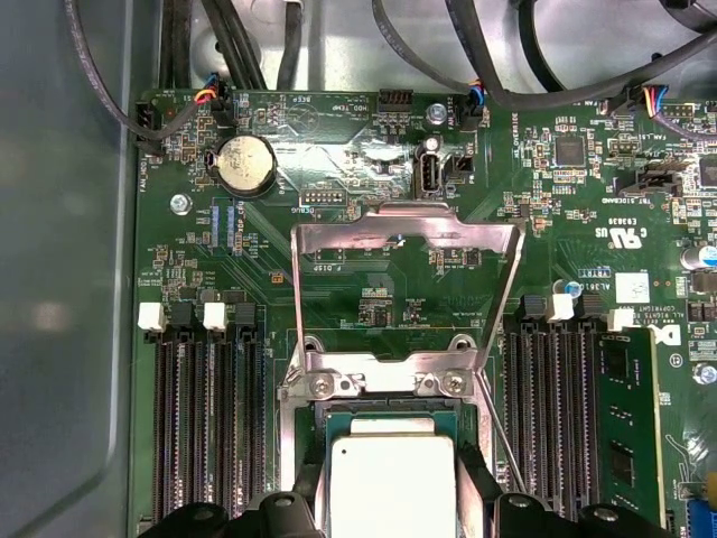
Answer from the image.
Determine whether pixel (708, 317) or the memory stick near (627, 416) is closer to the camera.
the memory stick near (627, 416)
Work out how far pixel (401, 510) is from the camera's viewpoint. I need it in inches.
5.6 in
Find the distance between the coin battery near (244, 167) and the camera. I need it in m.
0.158 m
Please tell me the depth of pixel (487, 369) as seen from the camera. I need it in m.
0.162 m
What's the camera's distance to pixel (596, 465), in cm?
15.7 cm
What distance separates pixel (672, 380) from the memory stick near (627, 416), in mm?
39 mm
